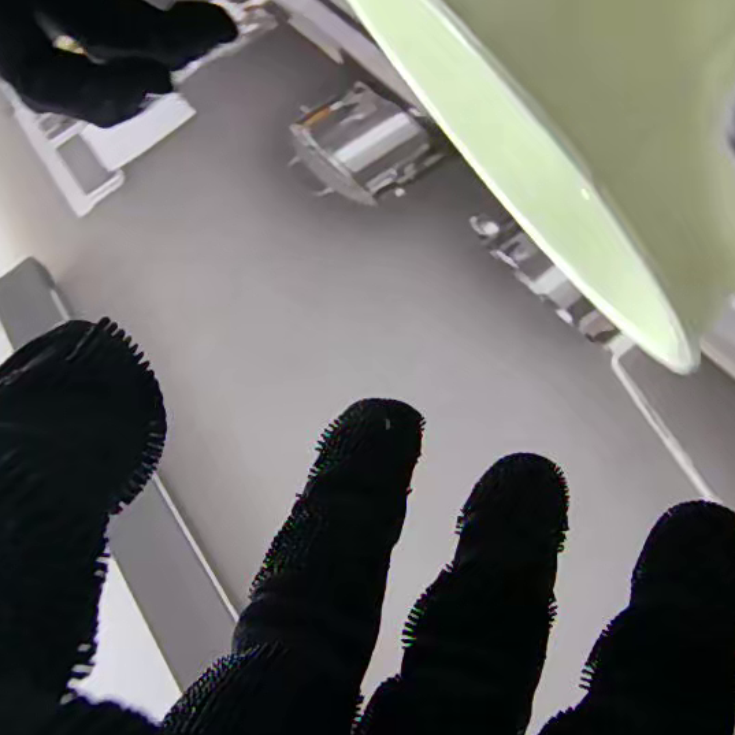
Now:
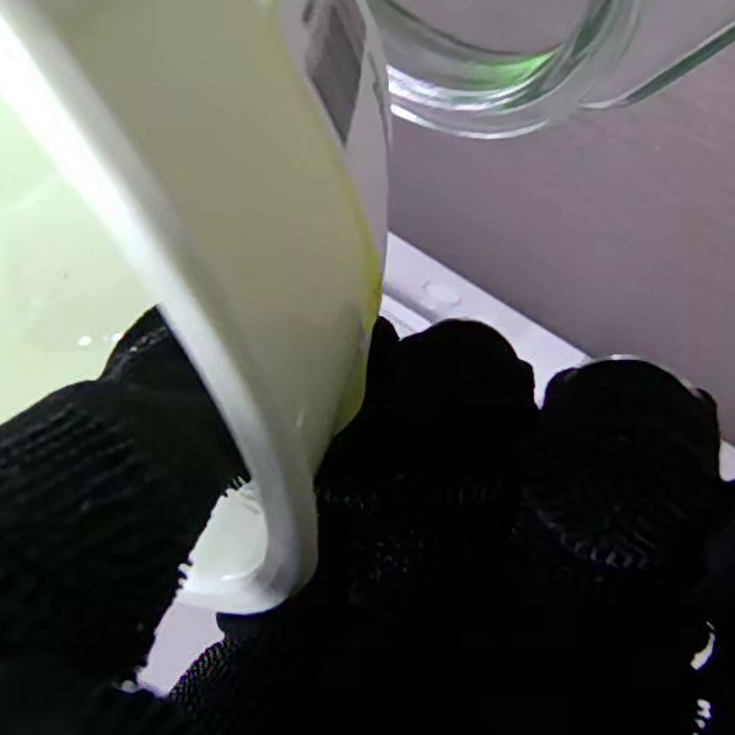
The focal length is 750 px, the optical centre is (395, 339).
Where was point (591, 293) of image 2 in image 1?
out of view
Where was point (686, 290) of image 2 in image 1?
out of view
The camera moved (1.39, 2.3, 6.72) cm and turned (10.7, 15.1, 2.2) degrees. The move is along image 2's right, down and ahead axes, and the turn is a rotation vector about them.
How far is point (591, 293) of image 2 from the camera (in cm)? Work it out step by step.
Same point in image 1: out of view, so can't triangulate
Depth ~ 43.2 cm
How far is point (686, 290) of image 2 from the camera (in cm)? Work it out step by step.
Same point in image 1: out of view, so can't triangulate
Depth ~ 36.4 cm
